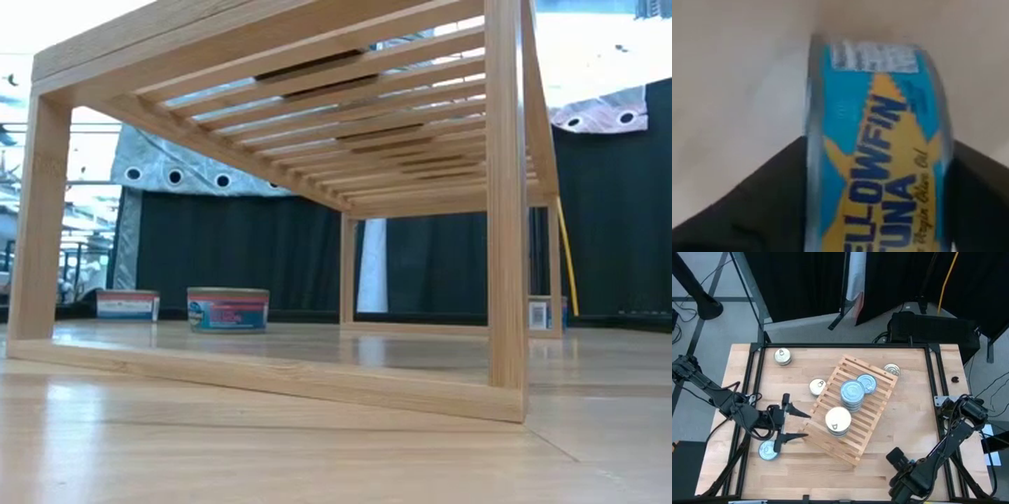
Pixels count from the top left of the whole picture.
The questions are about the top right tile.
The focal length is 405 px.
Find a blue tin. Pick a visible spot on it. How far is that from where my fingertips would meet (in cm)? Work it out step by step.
Where the fingertips would meet: pixel (883, 152), depth ≈ 10.9 cm
Blue tin: pixel (878, 171), depth ≈ 8.5 cm
Forward = object depth - fingertip depth = 8.5 - 10.9 = -2.4 cm
Right of the fingertips ≈ -0.3 cm
Down from the fingertips ≈ 0.0 cm
Total distance = sqrt(forward^2 + right^2 + down^2) = sqrt((-2.4)^2 + (-0.3)^2 + 0.0^2) = 2.4 cm
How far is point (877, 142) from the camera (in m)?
0.087
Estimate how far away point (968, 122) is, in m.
0.169
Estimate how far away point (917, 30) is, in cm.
14.8
